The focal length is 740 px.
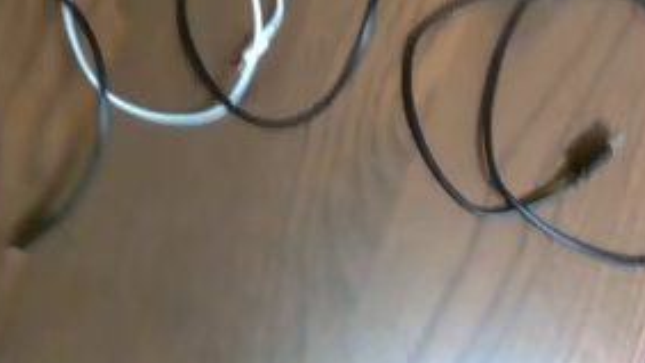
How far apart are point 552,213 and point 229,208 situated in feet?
0.623

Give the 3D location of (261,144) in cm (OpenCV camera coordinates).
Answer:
(-3.5, -2.1, 41.9)

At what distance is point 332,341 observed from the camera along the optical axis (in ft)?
1.384

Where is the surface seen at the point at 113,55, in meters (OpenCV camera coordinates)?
(-0.118, -0.071, 0.405)

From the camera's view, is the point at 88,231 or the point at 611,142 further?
the point at 611,142

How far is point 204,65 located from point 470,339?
0.714 ft

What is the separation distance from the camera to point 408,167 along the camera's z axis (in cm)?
43.5

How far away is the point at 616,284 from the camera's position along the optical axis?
1.501ft

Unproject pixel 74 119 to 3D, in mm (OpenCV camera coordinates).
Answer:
(-138, -34, 399)

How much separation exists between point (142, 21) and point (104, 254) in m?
0.132

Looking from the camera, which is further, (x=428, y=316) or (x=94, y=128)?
(x=428, y=316)

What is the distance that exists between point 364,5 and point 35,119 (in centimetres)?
19.9

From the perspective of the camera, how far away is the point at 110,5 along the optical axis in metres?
0.406

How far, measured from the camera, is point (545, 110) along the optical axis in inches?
17.85

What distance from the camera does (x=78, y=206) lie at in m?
0.398

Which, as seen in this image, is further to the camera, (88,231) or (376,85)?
(376,85)

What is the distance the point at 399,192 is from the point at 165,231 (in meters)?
0.134

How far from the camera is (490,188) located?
444 mm

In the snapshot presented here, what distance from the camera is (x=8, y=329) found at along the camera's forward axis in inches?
15.25

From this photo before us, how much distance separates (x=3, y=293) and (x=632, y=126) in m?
0.377

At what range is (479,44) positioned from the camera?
447 mm
